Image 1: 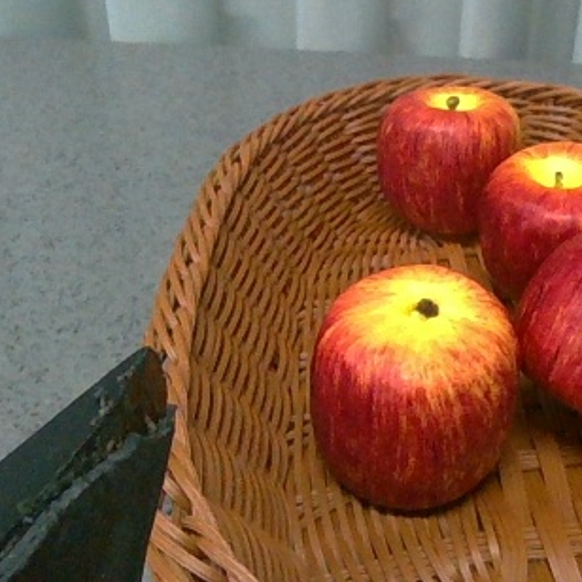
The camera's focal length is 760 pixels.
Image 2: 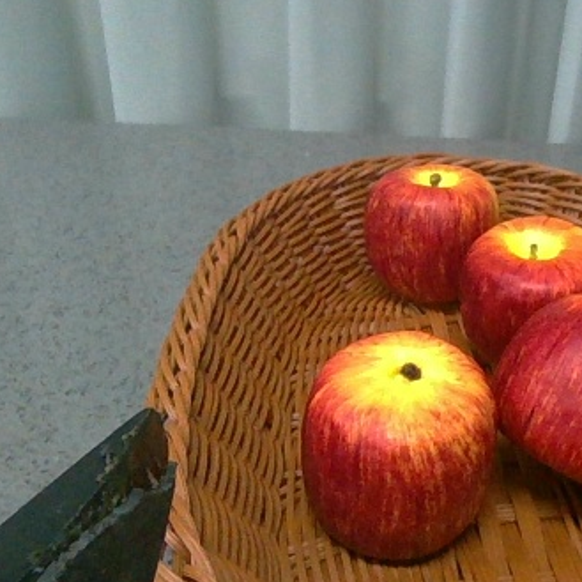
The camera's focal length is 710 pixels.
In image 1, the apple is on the right.
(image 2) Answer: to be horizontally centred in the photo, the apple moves left.
